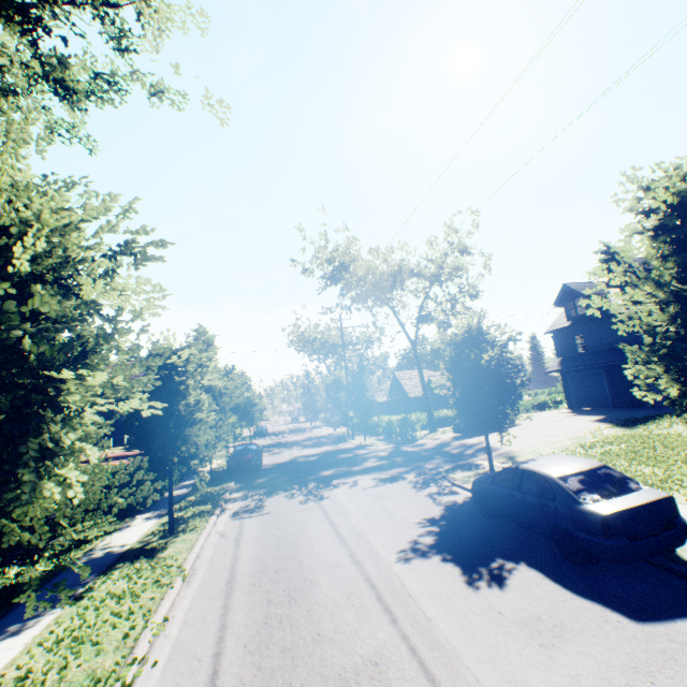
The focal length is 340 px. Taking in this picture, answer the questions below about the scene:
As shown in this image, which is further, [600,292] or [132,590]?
[600,292]

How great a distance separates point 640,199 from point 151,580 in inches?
508

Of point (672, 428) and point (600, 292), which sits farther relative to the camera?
point (600, 292)

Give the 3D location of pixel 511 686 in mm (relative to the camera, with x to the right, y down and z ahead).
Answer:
(1981, 4044, 4051)

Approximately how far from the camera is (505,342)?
42.4 ft

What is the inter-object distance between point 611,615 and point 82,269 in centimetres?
865

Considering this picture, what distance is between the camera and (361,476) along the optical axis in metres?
16.4

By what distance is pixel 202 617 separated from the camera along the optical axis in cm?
618

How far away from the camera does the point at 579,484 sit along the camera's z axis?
6.87 m

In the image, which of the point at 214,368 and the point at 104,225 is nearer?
the point at 104,225

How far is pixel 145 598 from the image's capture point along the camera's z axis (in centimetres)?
686

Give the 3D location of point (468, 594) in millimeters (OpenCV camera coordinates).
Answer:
(2179, 4367, 5984)

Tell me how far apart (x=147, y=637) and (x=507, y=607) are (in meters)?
5.85

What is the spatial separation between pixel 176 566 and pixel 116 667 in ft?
11.1

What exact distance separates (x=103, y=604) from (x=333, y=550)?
15.6 ft

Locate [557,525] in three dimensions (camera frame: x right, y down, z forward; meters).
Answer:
(4.30, 3.65, 6.89)

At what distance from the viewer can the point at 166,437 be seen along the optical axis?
9914mm

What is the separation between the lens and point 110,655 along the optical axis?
17.2 ft

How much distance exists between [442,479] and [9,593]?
1326 cm

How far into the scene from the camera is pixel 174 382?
10.8m

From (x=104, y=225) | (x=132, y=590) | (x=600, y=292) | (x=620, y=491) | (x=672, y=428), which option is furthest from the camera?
(x=600, y=292)

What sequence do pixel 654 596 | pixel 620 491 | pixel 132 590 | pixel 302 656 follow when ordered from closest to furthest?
pixel 302 656 → pixel 654 596 → pixel 620 491 → pixel 132 590

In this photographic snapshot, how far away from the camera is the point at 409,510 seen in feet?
35.3
